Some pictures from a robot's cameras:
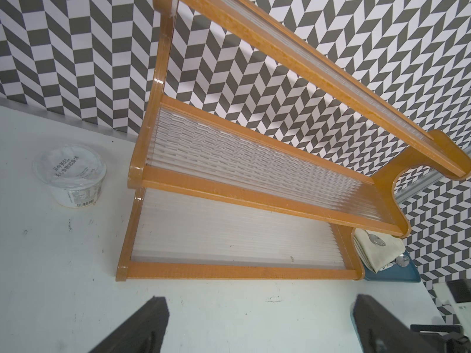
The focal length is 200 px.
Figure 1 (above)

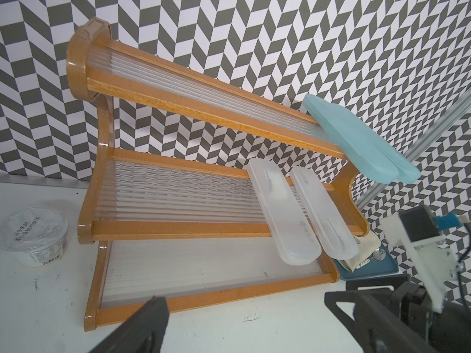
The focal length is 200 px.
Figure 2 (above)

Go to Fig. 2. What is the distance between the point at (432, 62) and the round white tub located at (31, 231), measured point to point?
84.6 centimetres.
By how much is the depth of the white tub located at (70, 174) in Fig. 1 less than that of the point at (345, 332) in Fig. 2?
13.8 centimetres.
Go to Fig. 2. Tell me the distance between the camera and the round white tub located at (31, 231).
28.4 centimetres.
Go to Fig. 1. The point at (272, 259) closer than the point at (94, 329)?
No.
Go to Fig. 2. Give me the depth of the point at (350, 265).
51.6 centimetres.
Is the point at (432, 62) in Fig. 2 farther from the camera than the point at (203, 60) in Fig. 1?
Yes.
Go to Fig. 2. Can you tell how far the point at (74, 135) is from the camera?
38.3 centimetres.
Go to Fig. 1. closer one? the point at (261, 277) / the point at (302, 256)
The point at (261, 277).
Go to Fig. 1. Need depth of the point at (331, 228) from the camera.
51.1 centimetres.
